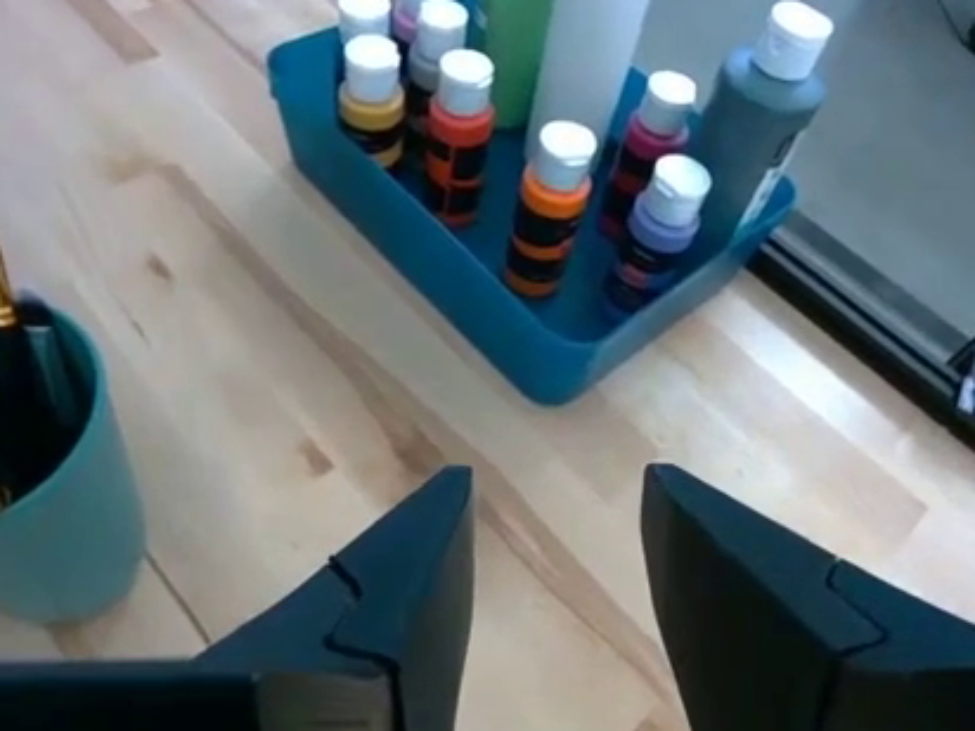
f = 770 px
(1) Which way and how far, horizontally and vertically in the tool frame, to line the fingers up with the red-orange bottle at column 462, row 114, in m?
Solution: 0.032 meters left, 0.041 meters up
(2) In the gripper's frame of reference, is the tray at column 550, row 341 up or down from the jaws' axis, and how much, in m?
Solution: 0.052 meters down
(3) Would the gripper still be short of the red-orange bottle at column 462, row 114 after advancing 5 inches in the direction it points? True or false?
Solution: True
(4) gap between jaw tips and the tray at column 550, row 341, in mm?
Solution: 236 millimeters
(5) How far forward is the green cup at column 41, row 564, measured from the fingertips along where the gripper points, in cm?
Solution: 10.8 centimeters
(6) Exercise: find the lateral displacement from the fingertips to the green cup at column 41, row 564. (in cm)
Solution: 15.6 centimeters left
